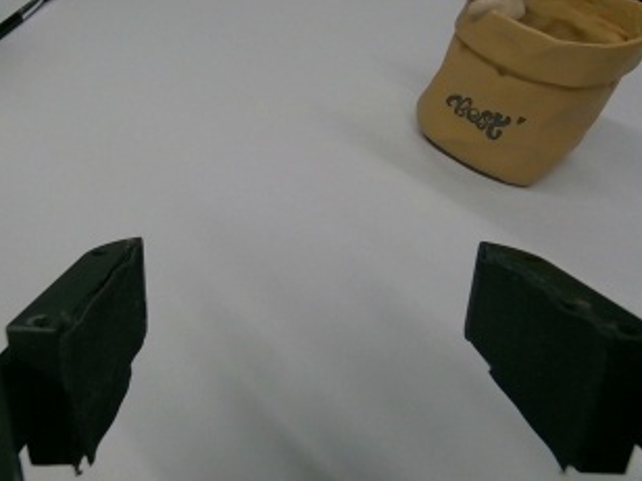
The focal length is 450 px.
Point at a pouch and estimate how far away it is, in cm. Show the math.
Position in the image: (534, 69)
Edge pixels: (455, 31), (600, 109)
Apparent span = √((600 − 455)² + (109 − 31)²) = 165 px
Actual span ≈ 7.2 cm
Depth = focal length × actual span ÷ apparent span = 450 × 7.2 ÷ 165 = 19.6 cm
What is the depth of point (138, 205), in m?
0.230
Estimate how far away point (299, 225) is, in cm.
21.8
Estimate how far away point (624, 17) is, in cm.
20.5
